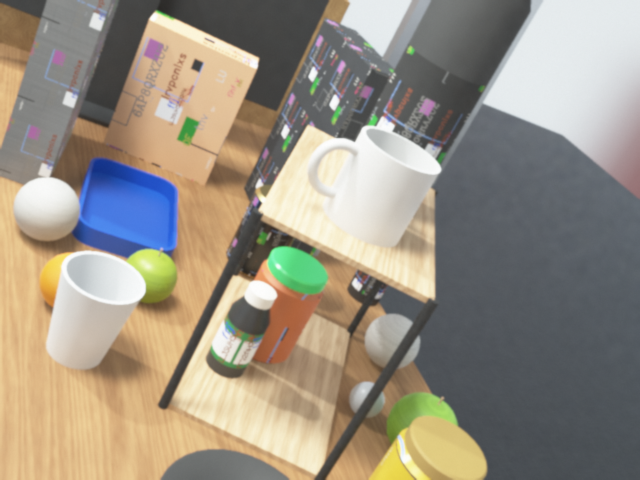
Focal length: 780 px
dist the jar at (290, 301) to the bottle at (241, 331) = 6.6 centimeters
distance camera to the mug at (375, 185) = 69.0 centimeters
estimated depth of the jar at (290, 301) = 83.8 centimeters
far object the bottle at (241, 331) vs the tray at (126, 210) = The tray
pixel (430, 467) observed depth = 66.9 centimeters
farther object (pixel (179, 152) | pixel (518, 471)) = Pixel (518, 471)
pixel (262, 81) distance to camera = 131.5 centimeters
